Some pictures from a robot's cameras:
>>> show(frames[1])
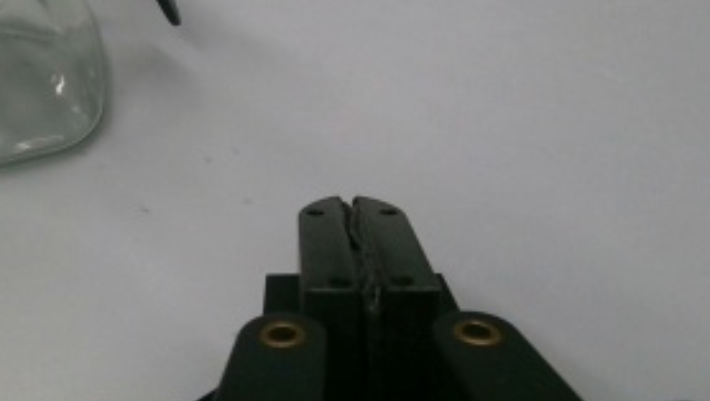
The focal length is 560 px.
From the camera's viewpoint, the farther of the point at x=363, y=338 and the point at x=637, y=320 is the point at x=637, y=320.
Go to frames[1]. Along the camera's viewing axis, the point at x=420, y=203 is 18.4 cm out.
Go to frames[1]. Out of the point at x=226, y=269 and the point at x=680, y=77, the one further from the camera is the point at x=680, y=77.
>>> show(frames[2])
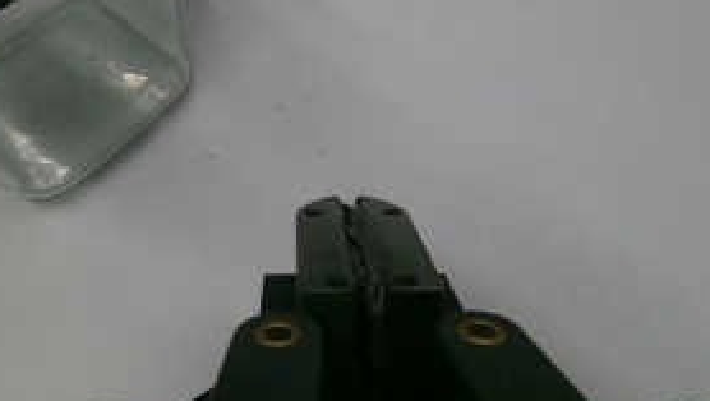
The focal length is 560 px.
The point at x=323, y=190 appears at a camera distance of 16.6 cm.
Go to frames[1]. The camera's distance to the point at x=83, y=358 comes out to 15.4 cm.
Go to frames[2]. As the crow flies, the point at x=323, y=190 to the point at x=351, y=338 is 9.2 cm.
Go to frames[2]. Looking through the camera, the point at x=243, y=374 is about 6.1 cm away.
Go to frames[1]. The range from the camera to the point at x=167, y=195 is 18.1 cm.
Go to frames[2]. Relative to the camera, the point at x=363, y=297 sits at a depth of 8.2 cm.
